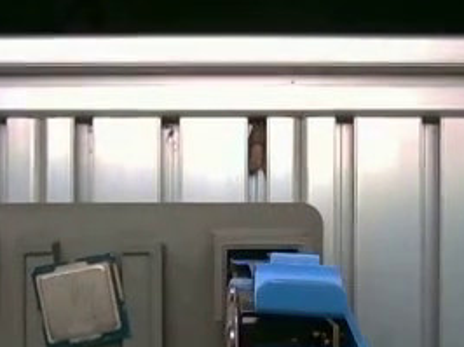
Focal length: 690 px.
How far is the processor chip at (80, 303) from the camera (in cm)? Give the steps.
Real size ≈ 3.7 cm
Edge pixels: (73, 262), (89, 346)
Size in the image = √((89 − 73)² + (346 − 262)²) = 86 px
Depth = focal length × real size ÷ size in the image = 690 × 3.7 ÷ 86 = 29.7 cm
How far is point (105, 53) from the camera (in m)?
0.314
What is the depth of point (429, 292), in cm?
31.8
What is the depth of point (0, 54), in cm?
31.4
